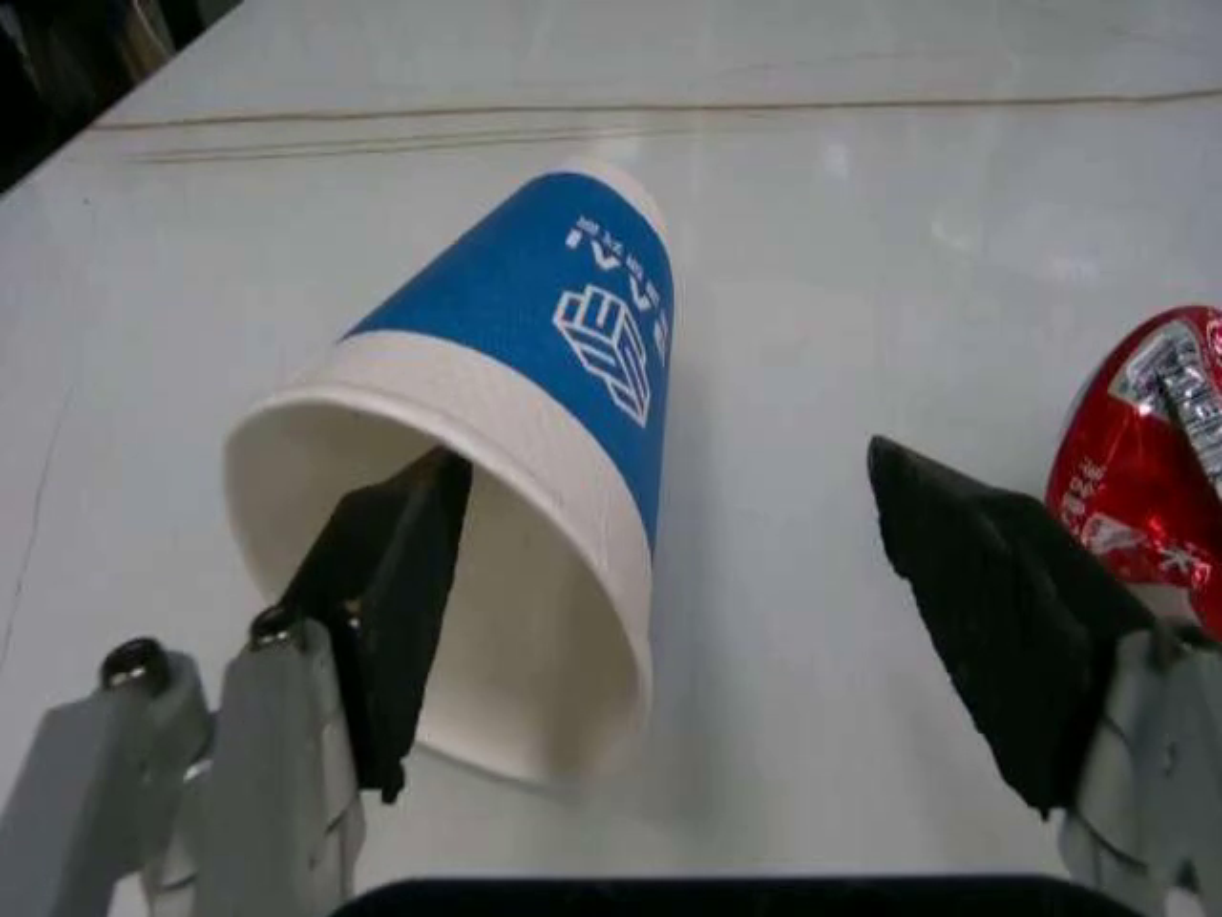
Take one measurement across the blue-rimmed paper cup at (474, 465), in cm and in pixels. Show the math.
Physical size ≈ 8.0 cm
Edges: (226, 451), (658, 477)
Apparent size = √((658 − 226)² + (477 − 451)²) = 433 px
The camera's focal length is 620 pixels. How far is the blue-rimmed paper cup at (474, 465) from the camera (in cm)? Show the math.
Distance = focal length × physical size / apparent size = 620 × 8.0 / 433 = 11.5 cm
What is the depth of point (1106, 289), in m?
0.230
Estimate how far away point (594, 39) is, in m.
0.376
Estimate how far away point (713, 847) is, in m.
0.135
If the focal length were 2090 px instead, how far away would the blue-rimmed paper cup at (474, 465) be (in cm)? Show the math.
Distance = focal length × physical size / apparent size = 2090 × 8.0 / 433 = 38.6 cm
